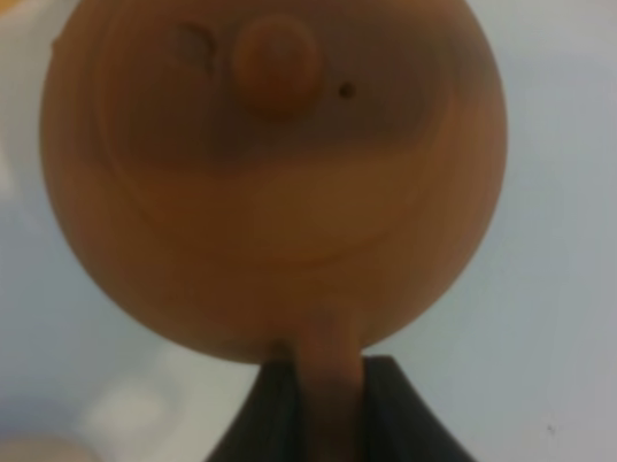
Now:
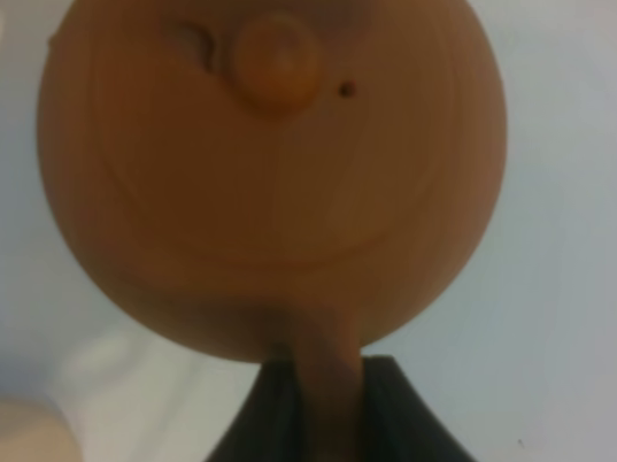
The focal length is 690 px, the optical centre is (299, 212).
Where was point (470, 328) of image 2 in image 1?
[479, 322]
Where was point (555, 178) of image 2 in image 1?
[534, 167]
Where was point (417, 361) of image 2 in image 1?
[433, 361]
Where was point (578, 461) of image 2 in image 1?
[608, 438]
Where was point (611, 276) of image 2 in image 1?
[607, 252]
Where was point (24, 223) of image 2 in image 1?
[24, 280]
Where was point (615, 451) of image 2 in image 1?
out of view
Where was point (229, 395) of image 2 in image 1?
hidden
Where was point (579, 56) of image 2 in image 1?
[537, 50]
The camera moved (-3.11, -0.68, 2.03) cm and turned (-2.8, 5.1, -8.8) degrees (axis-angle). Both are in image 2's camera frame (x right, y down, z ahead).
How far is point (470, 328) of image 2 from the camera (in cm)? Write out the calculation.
In image 1: (479, 322)
Lens distortion: small
Corrected for the turn = (479, 322) rotated by (2.8, -5.1, 8.8) degrees = (398, 307)
Shift in x = 398 - 470 = -72 px
Pixels from centre = 398 - 299 = 99 px
Depth = (focal length * move right - pixels from centre * move ahead) / shift = (690 * (-3.11) - 99 * 2.03) / (-72) = (-2145.9 - 200.97) / (-72) = -2346.87 / (-72) = 32.6 cm
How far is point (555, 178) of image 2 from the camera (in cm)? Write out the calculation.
In image 1: (534, 167)
Lens distortion: small
Corrected for the turn = (534, 167) rotated by (2.8, -5.1, 8.8) degrees = (475, 166)
Shift in x = 475 - 555 = -80 px
Pixels from centre = 475 - 299 = 176 px
Depth = (focal length * move right - pixels from centre * move ahead) / shift = (690 * (-3.11) - 176 * 2.03) / (-80) = (-2145.9 - 357.28) / (-80) = -2503.18 / (-80) = 31.3 cm
